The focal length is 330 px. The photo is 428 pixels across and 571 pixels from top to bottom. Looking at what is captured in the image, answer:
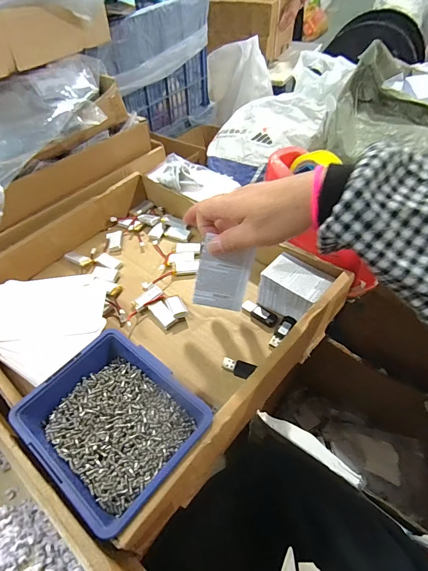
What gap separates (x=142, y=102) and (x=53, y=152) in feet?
3.535

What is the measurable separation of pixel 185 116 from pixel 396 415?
1.490 meters

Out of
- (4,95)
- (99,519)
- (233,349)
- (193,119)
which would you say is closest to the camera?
(99,519)

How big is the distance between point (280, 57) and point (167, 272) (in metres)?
2.086

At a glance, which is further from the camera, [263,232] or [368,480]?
[368,480]

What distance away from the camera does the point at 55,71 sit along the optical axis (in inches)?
18.91

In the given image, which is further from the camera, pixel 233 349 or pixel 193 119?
pixel 193 119

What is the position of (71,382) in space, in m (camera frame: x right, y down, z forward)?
(-0.139, 0.096, 0.305)

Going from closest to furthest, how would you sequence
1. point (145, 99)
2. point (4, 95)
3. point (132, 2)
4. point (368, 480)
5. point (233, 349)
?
1. point (233, 349)
2. point (4, 95)
3. point (368, 480)
4. point (132, 2)
5. point (145, 99)

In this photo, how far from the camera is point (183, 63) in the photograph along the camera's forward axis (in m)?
1.450

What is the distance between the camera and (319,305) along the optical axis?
34.9 centimetres

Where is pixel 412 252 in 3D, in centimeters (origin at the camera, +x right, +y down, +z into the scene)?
(13.3, -2.1, 23.0)

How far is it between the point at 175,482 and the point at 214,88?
1934mm

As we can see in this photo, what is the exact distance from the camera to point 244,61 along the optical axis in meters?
1.599

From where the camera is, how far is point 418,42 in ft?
5.474

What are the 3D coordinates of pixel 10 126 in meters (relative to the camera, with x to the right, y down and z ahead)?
(-0.255, -0.198, 0.411)

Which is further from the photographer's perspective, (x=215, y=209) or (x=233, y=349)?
(x=233, y=349)

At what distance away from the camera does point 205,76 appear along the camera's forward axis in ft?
5.239

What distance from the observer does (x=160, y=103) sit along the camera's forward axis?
1466 millimetres

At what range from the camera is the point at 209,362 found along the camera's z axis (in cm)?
36.3

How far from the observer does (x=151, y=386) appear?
30.3cm

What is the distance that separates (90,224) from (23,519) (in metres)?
0.391

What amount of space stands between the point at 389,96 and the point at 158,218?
1025mm
